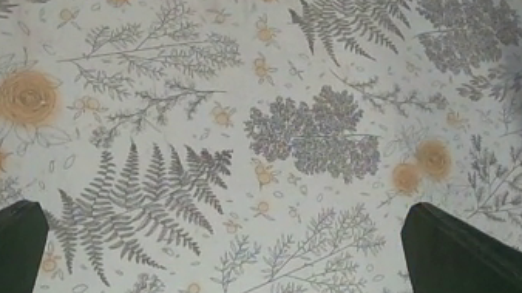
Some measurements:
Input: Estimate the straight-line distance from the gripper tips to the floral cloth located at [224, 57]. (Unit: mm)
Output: 379 millimeters
